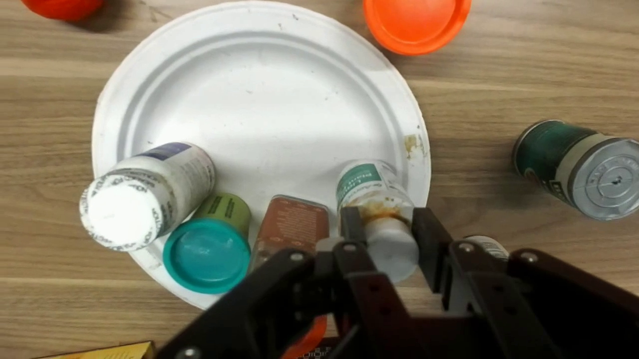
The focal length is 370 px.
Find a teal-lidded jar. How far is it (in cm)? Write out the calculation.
Pixel: (207, 250)
Edges: (179, 283), (250, 212)
Size in the image = sqrt((250 - 179)^2 + (283 - 212)^2) = 100 px
Physical size: about 6.1 cm
Distance from the camera = focal length * physical size / size in the image = 370 * 6.1 / 100 = 22.6 cm
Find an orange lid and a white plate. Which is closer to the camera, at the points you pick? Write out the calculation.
Orange lid: pixel (413, 25), depth: about 18.0 cm
White plate: pixel (256, 81), depth: about 23.5 cm
Depths: 18.0 < 23.5
Answer: orange lid
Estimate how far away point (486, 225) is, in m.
0.271
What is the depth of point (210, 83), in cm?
23.5
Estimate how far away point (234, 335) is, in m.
0.087
